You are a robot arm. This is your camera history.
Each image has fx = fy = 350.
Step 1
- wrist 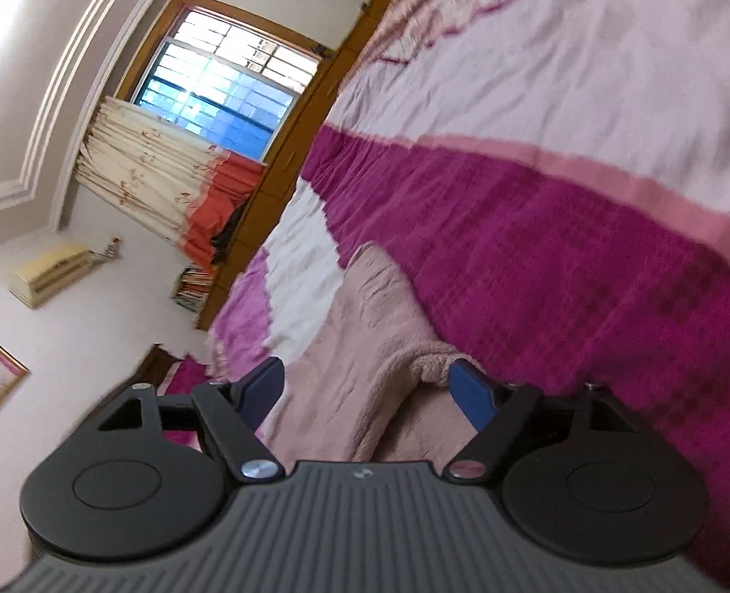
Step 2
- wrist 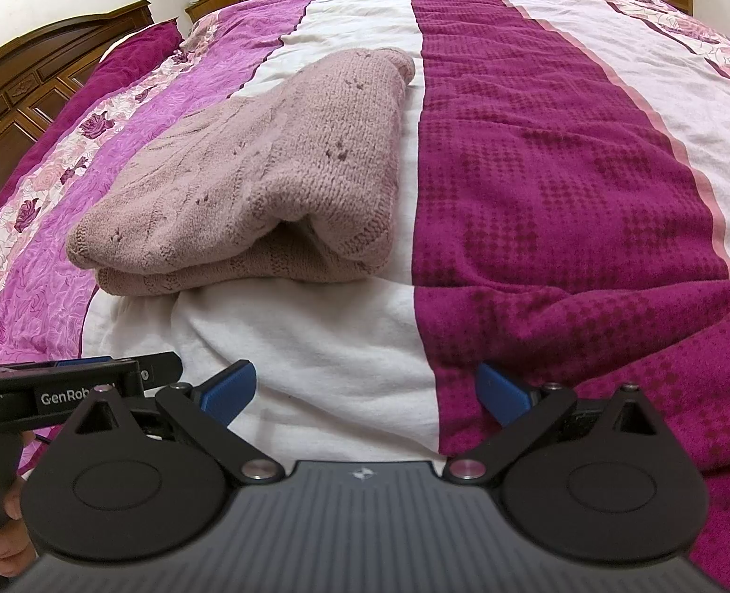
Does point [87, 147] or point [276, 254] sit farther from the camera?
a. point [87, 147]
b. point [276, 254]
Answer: a.
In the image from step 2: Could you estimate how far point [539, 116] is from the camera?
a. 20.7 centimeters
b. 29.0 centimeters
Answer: a.
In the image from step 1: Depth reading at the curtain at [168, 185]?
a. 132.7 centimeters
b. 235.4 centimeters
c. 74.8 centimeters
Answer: b.
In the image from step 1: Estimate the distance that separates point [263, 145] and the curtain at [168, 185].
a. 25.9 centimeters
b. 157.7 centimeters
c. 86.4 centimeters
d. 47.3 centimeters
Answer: c.
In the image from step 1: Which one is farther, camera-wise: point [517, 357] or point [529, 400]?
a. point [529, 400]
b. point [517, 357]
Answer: b.
